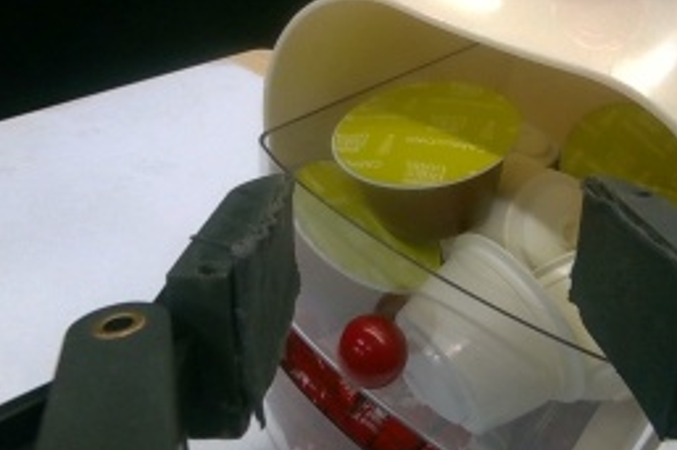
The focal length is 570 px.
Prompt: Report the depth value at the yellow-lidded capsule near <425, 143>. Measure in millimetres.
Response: 158 millimetres

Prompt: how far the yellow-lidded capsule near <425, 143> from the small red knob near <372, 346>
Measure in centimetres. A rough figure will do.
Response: 6 centimetres

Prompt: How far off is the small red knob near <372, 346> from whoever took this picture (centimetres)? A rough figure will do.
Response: 13 centimetres

